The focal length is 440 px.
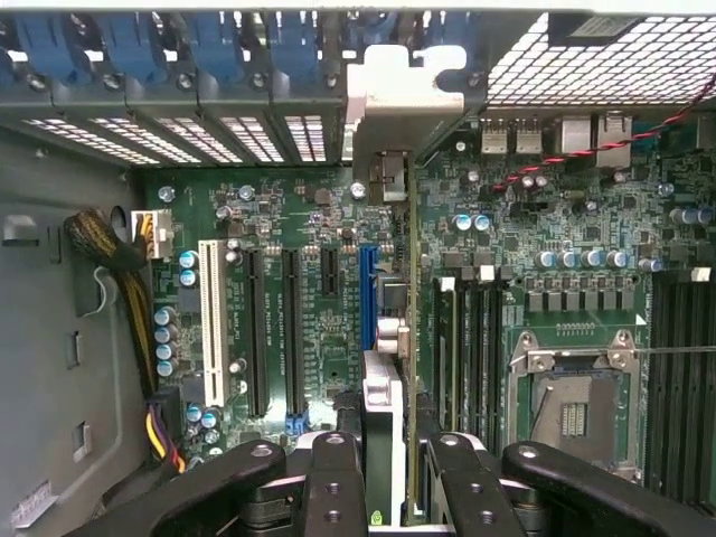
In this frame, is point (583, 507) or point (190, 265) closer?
point (583, 507)

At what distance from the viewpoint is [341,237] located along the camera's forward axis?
23.6 centimetres

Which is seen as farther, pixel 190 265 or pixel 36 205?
pixel 190 265

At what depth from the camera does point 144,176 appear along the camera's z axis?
0.228m

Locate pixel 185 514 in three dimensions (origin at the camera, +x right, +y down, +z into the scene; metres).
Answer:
(-0.031, 0.044, 0.080)

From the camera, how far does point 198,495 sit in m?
0.083

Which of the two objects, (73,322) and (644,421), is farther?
(644,421)

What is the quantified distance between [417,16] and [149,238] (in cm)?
15.5

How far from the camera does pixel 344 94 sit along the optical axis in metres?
0.127

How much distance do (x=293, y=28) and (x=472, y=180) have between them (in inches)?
5.46

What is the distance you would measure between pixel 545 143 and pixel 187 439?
0.246 metres

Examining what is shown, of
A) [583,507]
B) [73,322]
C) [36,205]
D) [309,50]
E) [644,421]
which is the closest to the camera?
[583,507]

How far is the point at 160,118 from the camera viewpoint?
13.7 cm

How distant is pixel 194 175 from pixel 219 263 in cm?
4.9

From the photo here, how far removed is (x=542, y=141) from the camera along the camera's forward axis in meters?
0.227

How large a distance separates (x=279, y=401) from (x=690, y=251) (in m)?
0.243

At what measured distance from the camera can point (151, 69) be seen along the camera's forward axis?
0.115 metres

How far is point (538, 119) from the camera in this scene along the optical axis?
215mm

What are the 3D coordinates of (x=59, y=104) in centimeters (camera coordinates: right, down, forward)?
(-8.4, -4.8, 12.3)

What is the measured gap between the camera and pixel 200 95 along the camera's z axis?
0.407ft

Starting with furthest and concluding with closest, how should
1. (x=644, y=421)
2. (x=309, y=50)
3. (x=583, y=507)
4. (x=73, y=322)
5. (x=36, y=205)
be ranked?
(x=644, y=421), (x=73, y=322), (x=36, y=205), (x=309, y=50), (x=583, y=507)

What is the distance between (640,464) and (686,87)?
0.203 m

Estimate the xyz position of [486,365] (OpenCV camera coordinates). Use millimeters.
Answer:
(72, 51, 244)
